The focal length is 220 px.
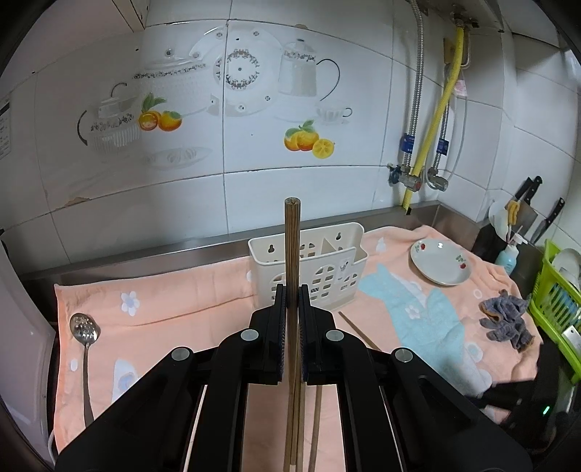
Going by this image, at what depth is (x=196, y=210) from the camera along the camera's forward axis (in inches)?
13.22

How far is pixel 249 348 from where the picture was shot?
0.07 metres

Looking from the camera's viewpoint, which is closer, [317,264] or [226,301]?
[317,264]

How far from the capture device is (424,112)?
0.42 meters

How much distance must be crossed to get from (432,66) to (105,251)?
2.701ft

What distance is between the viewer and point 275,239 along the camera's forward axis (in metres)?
0.34

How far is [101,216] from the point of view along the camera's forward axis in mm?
260

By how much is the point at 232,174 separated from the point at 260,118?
98 mm

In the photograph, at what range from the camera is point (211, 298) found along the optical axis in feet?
1.17

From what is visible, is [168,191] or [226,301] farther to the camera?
[226,301]

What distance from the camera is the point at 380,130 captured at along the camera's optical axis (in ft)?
1.32

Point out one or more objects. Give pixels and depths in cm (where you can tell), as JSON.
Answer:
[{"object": "white utensil holder", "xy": [327, 261], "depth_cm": 31.0}, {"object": "crumpled grey cloth", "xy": [507, 320]}, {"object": "small plate", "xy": [441, 263], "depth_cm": 50.0}, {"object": "single wooden chopstick", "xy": [291, 247], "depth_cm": 11.1}, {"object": "slotted spoon", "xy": [84, 330]}, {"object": "green dish rack", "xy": [556, 312]}]

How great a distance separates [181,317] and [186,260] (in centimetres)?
10.8

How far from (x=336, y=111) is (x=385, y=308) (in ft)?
1.24

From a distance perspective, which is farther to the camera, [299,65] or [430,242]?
[430,242]

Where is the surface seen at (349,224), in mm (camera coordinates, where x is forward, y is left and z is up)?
(380, -99, 18)

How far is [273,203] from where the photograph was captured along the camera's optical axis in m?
0.39

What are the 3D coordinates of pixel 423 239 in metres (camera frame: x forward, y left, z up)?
(0.559, -0.371, -0.012)
